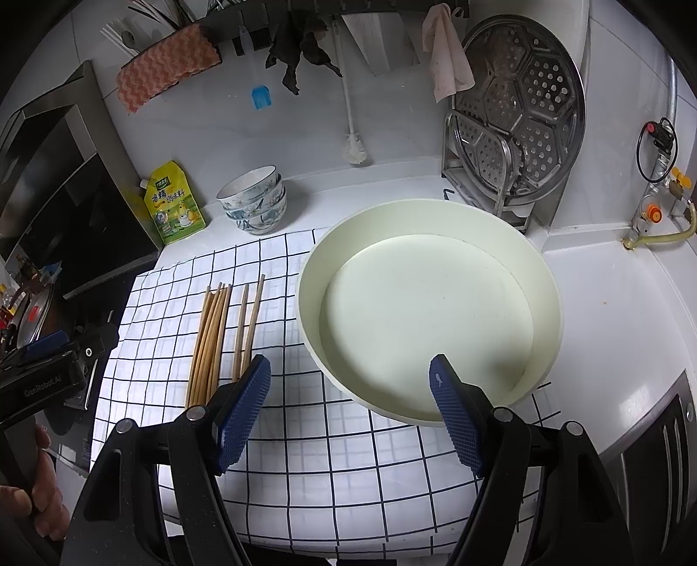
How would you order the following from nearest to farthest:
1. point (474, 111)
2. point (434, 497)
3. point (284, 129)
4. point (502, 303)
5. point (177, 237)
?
point (434, 497), point (502, 303), point (474, 111), point (284, 129), point (177, 237)

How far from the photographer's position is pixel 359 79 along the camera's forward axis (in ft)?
1.17

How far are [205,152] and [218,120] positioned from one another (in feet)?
0.24

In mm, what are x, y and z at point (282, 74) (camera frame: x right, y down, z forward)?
(-117, -384, 332)

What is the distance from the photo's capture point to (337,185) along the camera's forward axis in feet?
1.72

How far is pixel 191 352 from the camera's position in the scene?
33.2 cm

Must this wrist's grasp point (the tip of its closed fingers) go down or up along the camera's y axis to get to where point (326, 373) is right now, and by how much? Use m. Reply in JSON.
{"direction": "down", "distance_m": 0.026}

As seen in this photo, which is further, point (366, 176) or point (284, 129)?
point (366, 176)

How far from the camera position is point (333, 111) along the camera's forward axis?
407 mm

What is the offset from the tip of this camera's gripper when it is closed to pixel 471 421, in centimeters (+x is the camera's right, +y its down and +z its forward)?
(3.7, 0.2, -5.8)

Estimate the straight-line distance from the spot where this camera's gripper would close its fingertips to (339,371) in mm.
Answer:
143

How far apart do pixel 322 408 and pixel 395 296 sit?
0.15m

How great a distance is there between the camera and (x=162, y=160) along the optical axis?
1.331 ft

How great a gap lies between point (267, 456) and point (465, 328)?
0.850 ft

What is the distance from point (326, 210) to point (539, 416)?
0.47 metres

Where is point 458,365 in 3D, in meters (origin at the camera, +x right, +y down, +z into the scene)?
(0.112, 0.070, 0.255)

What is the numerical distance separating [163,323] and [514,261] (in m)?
0.54

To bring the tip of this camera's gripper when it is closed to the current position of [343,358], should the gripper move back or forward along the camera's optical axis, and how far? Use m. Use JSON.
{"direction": "forward", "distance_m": 0.149}

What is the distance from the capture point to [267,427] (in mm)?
262

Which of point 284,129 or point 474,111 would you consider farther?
point 284,129

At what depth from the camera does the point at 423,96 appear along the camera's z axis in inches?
15.23

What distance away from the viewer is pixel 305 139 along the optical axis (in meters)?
0.45

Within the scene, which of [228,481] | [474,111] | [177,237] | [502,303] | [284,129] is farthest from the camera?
[177,237]

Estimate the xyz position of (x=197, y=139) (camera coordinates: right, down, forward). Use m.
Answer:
(-0.300, -0.311, 0.396)

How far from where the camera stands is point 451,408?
0.287 ft

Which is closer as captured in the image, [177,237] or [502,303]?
[502,303]

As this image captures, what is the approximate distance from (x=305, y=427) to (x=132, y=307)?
42.4 centimetres
